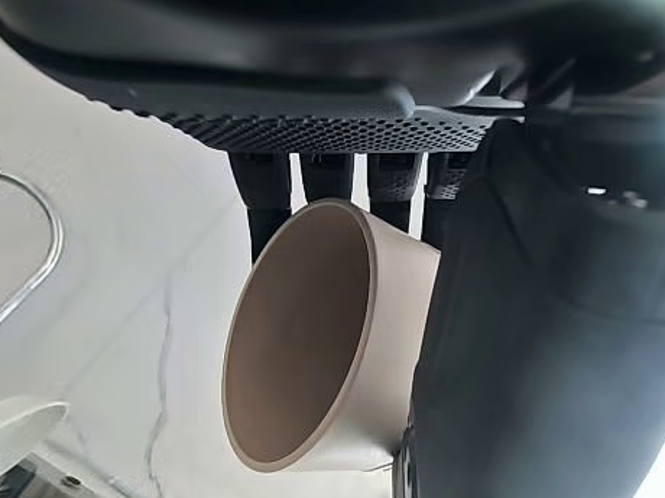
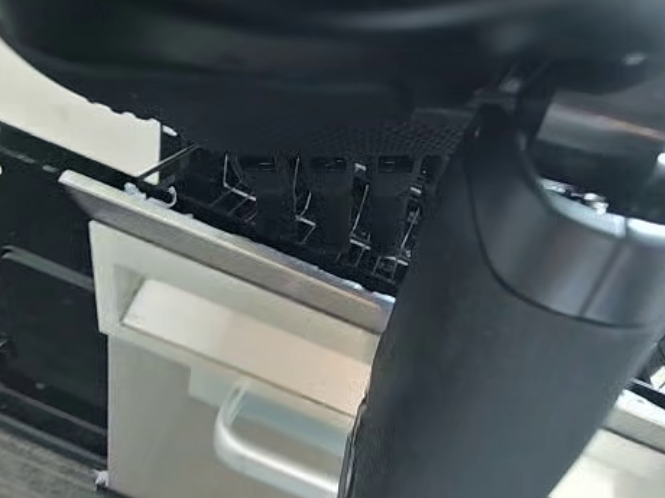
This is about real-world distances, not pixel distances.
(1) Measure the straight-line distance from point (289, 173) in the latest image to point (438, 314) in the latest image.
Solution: It's about 7.7 cm.
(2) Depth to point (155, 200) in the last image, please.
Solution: The camera is 17.3 cm from point (155, 200) in the last image.
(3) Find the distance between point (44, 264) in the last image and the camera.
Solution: Roughly 24.8 cm.
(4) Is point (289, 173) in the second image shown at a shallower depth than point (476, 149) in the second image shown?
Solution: No
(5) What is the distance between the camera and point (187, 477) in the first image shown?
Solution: Approximately 67.0 cm.
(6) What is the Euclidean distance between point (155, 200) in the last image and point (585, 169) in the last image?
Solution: About 15.6 cm, straight-line.
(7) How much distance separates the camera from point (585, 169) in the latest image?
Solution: Point (585, 169) in the latest image sits about 5.4 cm away.
